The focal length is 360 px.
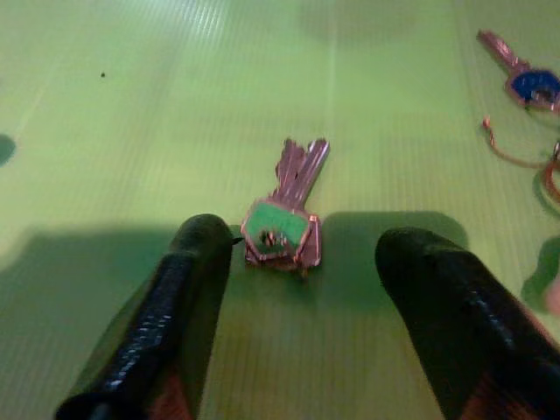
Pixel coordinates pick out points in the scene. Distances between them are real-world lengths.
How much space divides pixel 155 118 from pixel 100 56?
0.171ft

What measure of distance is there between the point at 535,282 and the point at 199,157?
4.64 inches

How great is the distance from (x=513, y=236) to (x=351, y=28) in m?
0.115

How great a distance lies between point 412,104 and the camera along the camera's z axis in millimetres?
140

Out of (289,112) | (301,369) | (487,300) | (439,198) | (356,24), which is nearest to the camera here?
(487,300)

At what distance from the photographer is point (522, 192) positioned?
0.389 ft

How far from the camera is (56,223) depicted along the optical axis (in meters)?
0.123

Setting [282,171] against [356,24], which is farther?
[356,24]

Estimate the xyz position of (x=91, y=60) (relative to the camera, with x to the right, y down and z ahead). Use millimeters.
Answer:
(-85, -67, 164)

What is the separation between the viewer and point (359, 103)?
142mm

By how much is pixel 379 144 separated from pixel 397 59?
49mm

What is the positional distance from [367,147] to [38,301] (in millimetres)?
121

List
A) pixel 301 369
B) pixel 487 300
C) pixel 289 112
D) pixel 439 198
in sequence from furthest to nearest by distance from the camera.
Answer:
1. pixel 289 112
2. pixel 439 198
3. pixel 301 369
4. pixel 487 300

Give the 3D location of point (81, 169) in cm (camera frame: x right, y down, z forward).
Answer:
(-7.3, -1.4, 13.3)

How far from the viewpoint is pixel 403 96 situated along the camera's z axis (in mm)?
143

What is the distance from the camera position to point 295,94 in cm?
14.6

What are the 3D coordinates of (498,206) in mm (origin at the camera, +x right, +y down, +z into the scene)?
(74, 1, 116)

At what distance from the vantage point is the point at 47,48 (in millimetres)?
169

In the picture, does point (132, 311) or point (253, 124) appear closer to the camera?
point (132, 311)

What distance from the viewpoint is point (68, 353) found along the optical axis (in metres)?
0.101

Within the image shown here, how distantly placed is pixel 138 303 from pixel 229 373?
4.3 centimetres

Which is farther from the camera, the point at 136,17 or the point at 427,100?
the point at 136,17

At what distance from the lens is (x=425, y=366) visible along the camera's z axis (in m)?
0.083
